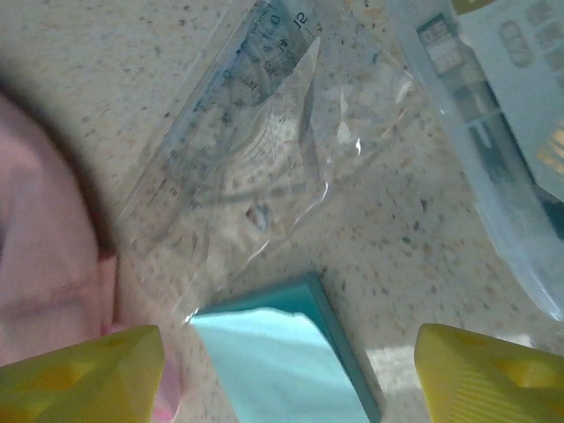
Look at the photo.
Looking at the image, how far left or right of the fingertips is the ruler at (238, 150)?
left: 23 millimeters
The distance from the gripper fingertips to the printed label at (520, 88) is what?
106 millimeters
the teal notepad at (282, 361) relative to the jaws, all three axes please
left: 2 millimeters, down: 63 millimeters, forward: 48 millimeters
